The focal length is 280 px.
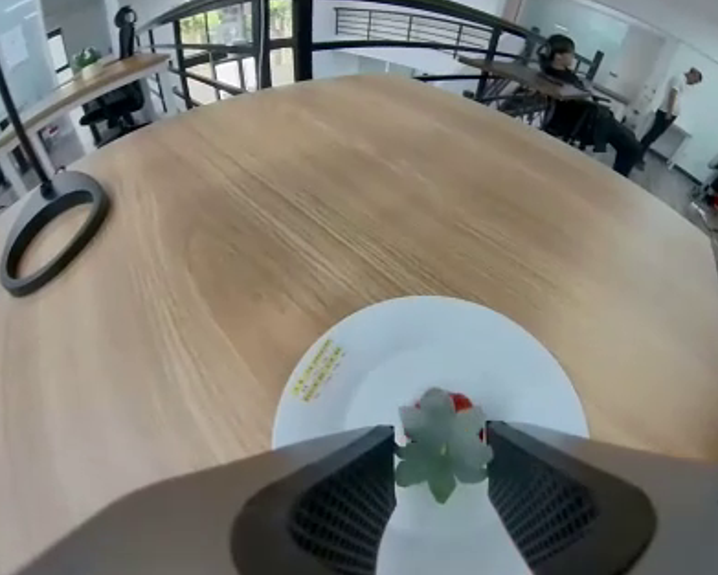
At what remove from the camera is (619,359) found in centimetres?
13.3

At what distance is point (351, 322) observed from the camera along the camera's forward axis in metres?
0.15

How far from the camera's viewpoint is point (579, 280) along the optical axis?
0.583 feet

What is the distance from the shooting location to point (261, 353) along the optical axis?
15.5 centimetres

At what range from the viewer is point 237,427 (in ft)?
0.43

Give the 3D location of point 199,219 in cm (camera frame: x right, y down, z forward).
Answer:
(-13.7, -5.6, 23.0)

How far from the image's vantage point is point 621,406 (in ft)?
0.37

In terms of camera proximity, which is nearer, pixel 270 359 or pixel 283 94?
pixel 270 359

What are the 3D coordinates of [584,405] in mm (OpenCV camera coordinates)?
(128, 72, 119)

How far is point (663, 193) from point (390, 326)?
4.22m

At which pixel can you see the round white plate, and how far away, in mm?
[397, 346], 147 mm

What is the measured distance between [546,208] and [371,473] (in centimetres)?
28.9

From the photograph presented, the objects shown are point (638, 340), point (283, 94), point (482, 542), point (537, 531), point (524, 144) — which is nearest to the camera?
point (537, 531)

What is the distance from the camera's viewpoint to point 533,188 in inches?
10.41

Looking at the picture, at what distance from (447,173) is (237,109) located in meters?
0.36

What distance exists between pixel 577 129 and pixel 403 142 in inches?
86.18

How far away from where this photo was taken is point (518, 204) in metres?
0.24

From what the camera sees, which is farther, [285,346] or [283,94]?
[283,94]
